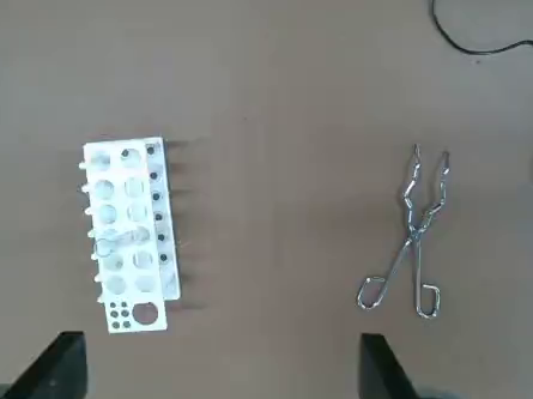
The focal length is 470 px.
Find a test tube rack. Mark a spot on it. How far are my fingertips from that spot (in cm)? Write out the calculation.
Where the fingertips would meet: at (226, 339), depth ≈ 15.6 cm
Test tube rack: at (132, 236), depth ≈ 52.9 cm
Ahead = object depth - fingertip depth = 52.9 - 15.6 = 37.3 cm
Right of the fingertips ≈ -12.7 cm
Down from the fingertips ≈ 0.4 cm
Distance = sqrt(ahead^2 + right^2 + down^2) = sqrt(37.3^2 + (-12.7)^2 + 0.4^2) = 39.4 cm
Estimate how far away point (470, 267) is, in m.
0.62
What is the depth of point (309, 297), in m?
0.64
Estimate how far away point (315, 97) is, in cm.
59.2
